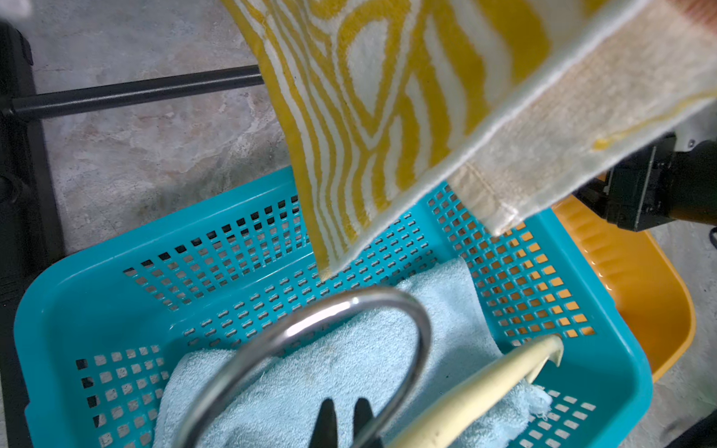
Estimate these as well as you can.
Q1. Quick one: depth of the striped towel at (362, 82)?
A1. 118 mm

Q2. Is it more than 80 mm from the camera to the surface at (380, 104)? Reply YES or NO.
A2. YES

Q3. Estimate depth: the surface at (134, 185).
A3. 286 mm

Q4. Check whether the surface at (128, 53) lies at a greater depth than the surface at (94, 264). Reply YES or NO.
A4. YES

Q5. depth from camera for the surface at (228, 414)
A5. 220 mm

Q6. From where the camera stands, is the surface at (44, 429) or the surface at (462, 55) closer?
A6. The surface at (462, 55)

